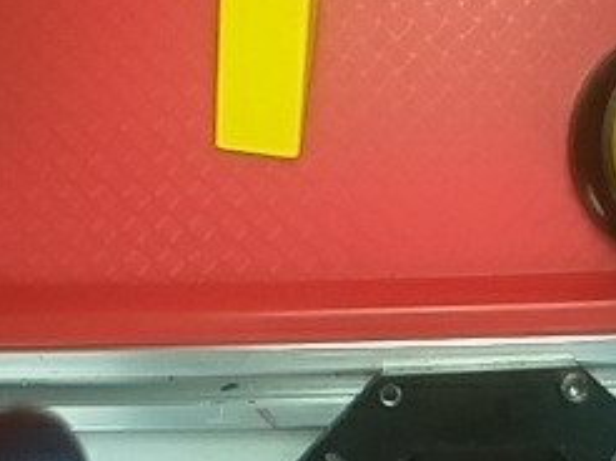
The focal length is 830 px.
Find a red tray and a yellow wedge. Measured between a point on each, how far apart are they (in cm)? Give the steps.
Red tray: pixel (434, 271), depth ≈ 28.3 cm
Yellow wedge: pixel (269, 58), depth ≈ 27.4 cm
Difference in the image plane ≈ 9.0 cm
Depth difference = 28.3 - 27.4 = 0.9 cm
Straight-line distance = √(difference in the image plane² + depth difference²) = √(9.0² + 0.9²) = 9.0 cm
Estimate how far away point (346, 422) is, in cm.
27.0
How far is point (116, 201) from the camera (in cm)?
28.0
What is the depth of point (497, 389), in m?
0.27
